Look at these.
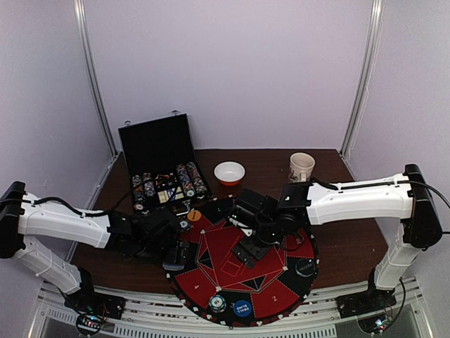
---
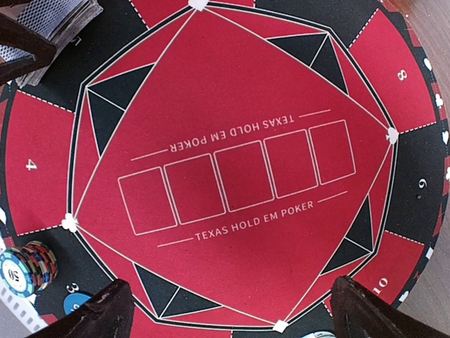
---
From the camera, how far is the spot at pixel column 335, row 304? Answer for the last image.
From the lens, the spot at pixel column 335, row 304 is about 3.5 in away.

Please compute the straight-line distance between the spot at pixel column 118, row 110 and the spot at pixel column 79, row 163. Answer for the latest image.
The estimated distance from the spot at pixel column 79, row 163 to the spot at pixel column 118, row 110 is 2.1 in.

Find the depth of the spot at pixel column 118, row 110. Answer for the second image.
In camera coordinates, the spot at pixel column 118, row 110 has a depth of 6.4 in.

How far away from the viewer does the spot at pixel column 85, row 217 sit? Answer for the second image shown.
The spot at pixel column 85, row 217 is at a depth of 6.5 in.

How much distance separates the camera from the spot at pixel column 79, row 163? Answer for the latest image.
The spot at pixel column 79, row 163 lies at roughly 6.4 in from the camera.

